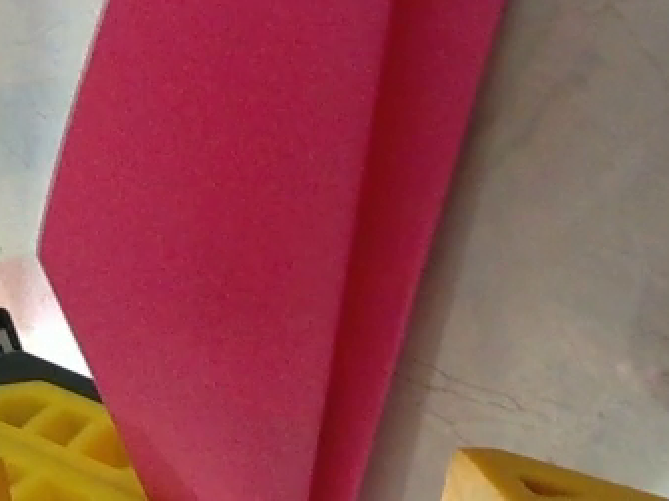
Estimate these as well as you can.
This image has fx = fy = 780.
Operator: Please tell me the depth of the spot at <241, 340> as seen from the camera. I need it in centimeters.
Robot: About 11.7 centimeters
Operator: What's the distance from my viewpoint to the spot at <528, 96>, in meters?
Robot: About 0.107 meters
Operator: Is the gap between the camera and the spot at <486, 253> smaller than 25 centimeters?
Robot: Yes
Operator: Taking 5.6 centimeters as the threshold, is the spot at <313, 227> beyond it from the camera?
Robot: Yes
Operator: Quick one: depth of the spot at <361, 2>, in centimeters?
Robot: About 9.7 centimeters
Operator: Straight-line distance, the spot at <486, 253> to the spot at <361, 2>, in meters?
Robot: About 0.042 meters
